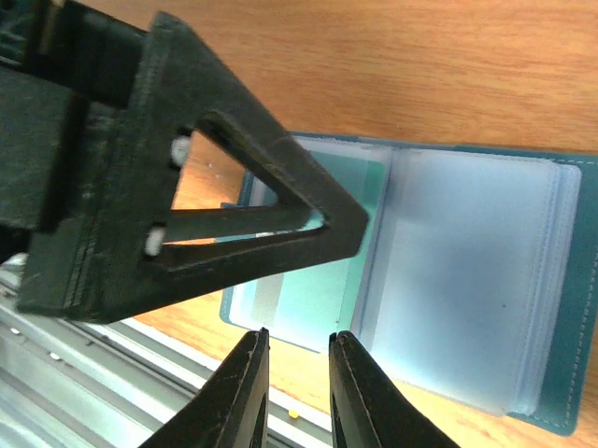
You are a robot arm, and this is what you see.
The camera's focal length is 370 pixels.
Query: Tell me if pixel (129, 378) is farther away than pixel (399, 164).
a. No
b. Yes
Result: b.
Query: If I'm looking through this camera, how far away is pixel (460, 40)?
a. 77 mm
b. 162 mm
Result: b.
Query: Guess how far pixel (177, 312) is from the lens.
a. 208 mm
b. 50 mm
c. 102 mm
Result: a.
